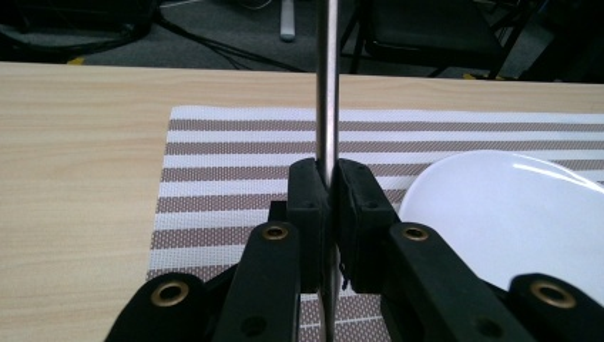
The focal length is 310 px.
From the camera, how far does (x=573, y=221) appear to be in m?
0.207

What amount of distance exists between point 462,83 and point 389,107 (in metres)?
0.099

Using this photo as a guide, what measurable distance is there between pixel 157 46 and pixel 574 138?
1.527 meters

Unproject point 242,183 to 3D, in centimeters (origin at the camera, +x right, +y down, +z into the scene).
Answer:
(-3.9, 0.8, 20.3)

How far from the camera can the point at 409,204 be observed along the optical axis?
185 mm

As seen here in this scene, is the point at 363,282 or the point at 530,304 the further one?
the point at 363,282

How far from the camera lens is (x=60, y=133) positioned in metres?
0.209

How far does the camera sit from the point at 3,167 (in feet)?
0.617

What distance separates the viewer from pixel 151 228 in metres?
0.176

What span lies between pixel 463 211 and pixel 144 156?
21.5 centimetres

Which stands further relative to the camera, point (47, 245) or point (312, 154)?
point (312, 154)

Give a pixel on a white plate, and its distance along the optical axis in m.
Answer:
(513, 214), 0.206 m

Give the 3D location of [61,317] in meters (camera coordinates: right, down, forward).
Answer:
(-0.112, 0.068, 0.144)

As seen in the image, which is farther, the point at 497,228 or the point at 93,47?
the point at 93,47

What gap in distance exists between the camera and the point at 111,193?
18.6 centimetres

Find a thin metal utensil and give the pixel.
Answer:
(326, 86)

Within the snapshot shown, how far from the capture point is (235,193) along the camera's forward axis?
0.197 m

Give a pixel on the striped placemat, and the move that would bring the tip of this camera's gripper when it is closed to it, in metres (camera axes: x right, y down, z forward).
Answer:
(235, 153), offset (-0.056, -0.020, 0.104)

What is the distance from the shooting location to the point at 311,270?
8.0 cm

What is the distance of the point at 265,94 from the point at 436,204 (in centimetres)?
15.8
